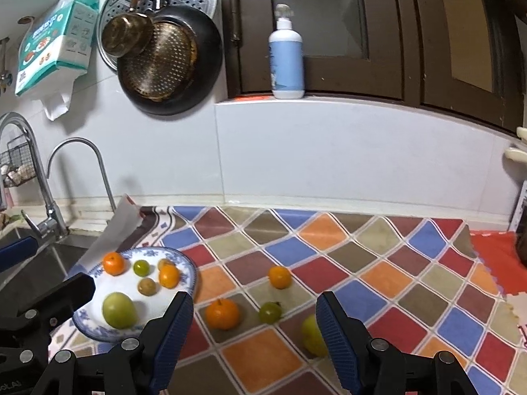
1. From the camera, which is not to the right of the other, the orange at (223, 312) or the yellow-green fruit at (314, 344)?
the orange
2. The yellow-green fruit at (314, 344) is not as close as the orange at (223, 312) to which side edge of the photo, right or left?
left
